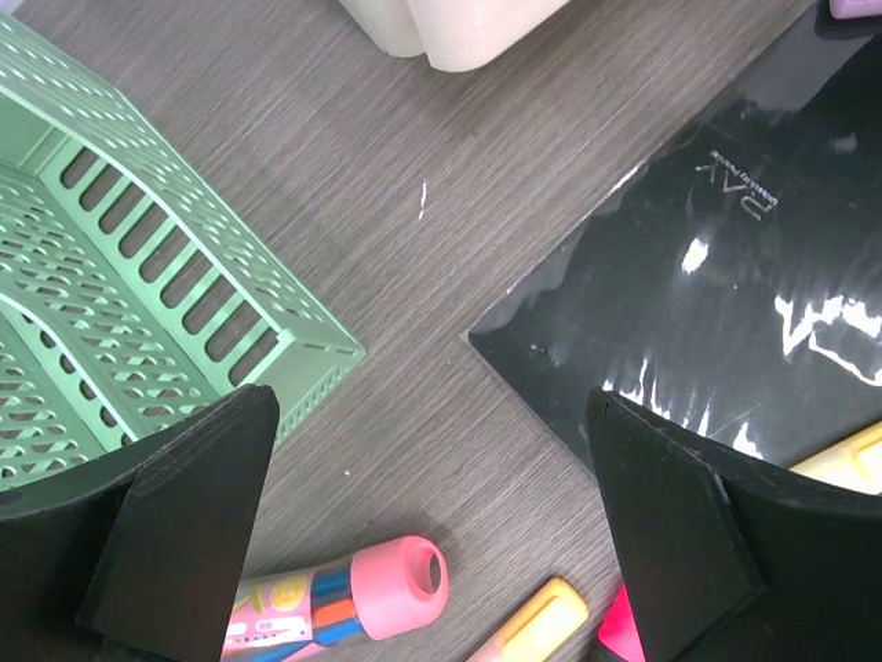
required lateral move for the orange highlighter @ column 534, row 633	right
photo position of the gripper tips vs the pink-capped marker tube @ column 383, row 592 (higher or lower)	higher
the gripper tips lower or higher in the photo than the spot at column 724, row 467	higher
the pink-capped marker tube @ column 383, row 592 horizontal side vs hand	left
